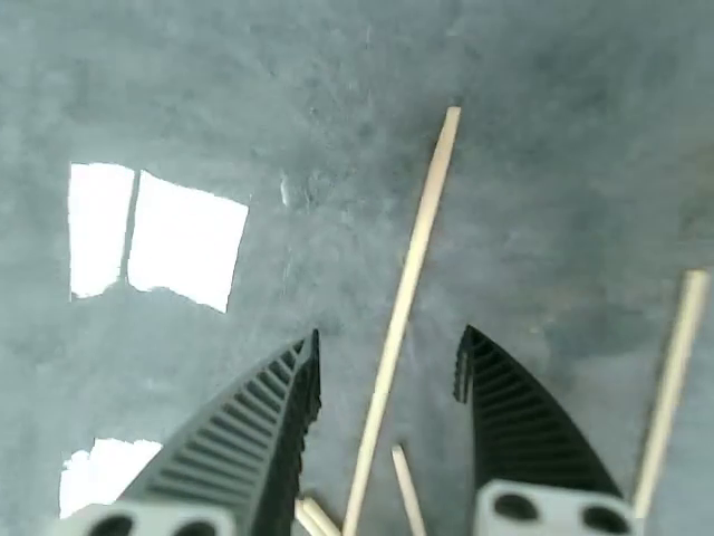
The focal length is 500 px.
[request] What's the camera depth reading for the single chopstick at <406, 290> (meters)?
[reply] 0.185 meters
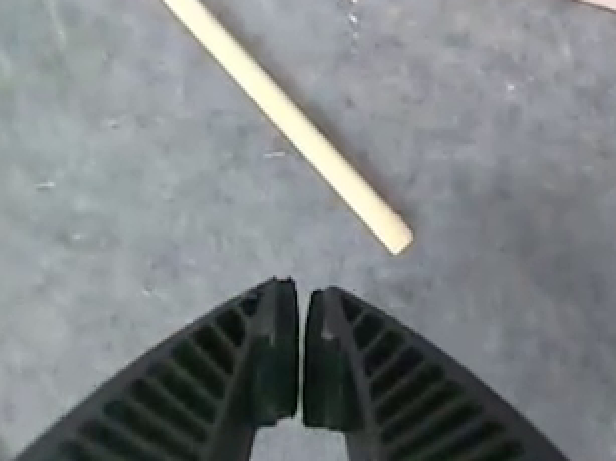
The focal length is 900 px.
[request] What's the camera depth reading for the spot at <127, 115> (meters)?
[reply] 0.194 meters
